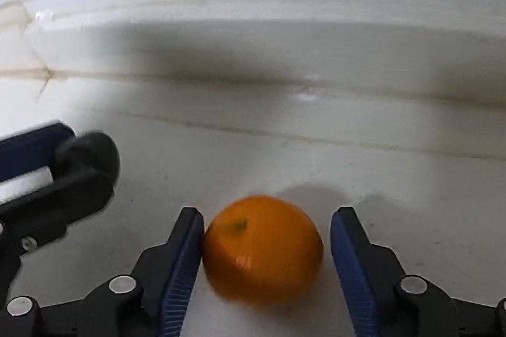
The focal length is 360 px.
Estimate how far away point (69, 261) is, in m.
0.138
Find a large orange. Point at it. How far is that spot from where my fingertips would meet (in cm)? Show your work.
Where the fingertips would meet: pixel (270, 217), depth ≈ 12.9 cm
Large orange: pixel (263, 249), depth ≈ 9.4 cm
Ahead = object depth - fingertip depth = 9.4 - 12.9 = -3.5 cm
Right of the fingertips ≈ -0.2 cm
Down from the fingertips ≈ -0.1 cm
Distance = √(ahead² + right² + down²) = √((-3.5)² + (-0.2)² + (-0.1)²) = 3.5 cm
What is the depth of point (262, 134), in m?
0.154
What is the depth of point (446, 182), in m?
0.121
